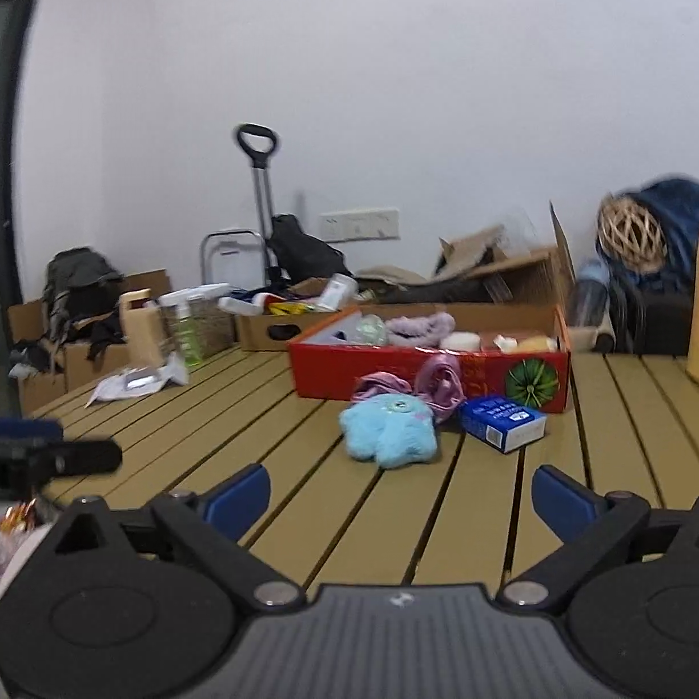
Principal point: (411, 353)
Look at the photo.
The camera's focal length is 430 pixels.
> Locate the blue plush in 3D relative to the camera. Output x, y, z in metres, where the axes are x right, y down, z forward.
(-0.011, 0.053, 0.367)
